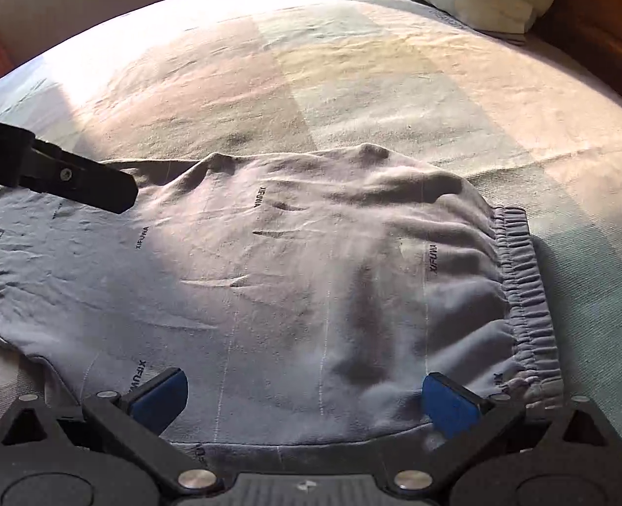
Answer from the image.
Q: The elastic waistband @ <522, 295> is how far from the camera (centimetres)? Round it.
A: The depth is 17 centimetres.
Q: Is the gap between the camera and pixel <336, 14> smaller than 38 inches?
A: Yep.
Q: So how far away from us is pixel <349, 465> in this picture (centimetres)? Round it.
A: It's 13 centimetres away.
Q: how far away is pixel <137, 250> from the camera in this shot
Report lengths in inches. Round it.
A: It's roughly 9 inches from the lens.
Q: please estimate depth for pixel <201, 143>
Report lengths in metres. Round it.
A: Approximately 0.29 metres.
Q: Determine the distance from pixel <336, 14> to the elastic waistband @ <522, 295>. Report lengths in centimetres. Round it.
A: Just about 55 centimetres.
